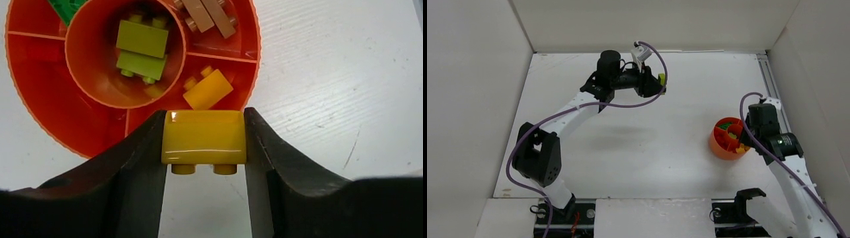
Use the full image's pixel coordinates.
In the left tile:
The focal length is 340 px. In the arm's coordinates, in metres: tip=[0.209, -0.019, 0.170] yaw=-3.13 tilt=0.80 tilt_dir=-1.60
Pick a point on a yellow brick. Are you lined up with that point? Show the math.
Yellow brick: pixel (208, 90)
Where the gripper would land, going straight down: (206, 115)
Error right in the picture ≈ 0.001 m
Error up in the picture ≈ 0.000 m
Picture right, in the arm's axes = (cos(yaw), sin(yaw)) = (cos(-3.13), sin(-3.13)) = (-1.000, -0.012)
Picture up, in the arm's axes = (-sin(yaw), cos(yaw)) = (0.012, -1.000)
Move = error right × picture right + error up × picture up = 0.001 × (-1.000, -0.012) + 0.000 × (0.012, -1.000) = (-0.001, 0.000) m
New position = tip + move = (0.209, -0.019) + (-0.001, 0.000) = (0.208, -0.019) m
Length of the move = √((-0.001)² + 0.000²) = 0.001 m
Lined up (within 0.02 m)? 0.001 < 0.02, so yes
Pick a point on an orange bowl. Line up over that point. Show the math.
Orange bowl: pixel (35, 112)
Where the gripper would land, going straight down: (206, 115)
Error right in the picture ≈ -0.102 m
Error up in the picture ≈ -0.007 m
Picture right, in the arm's axes = (cos(yaw), sin(yaw)) = (cos(-3.13), sin(-3.13)) = (-1.000, -0.012)
Picture up, in the arm's axes = (-sin(yaw), cos(yaw)) = (0.012, -1.000)
Move = error right × picture right + error up × picture up = -0.102 × (-1.000, -0.012) + (-0.007) × (0.012, -1.000) = (0.102, 0.008) m
New position = tip + move = (0.209, -0.019) + (0.102, 0.008) = (0.311, -0.011) m
Length of the move = √(0.102² + 0.008²) = 0.102 m
Lined up before the move (within 0.02 m)? 0.102 ≥ 0.02, so no
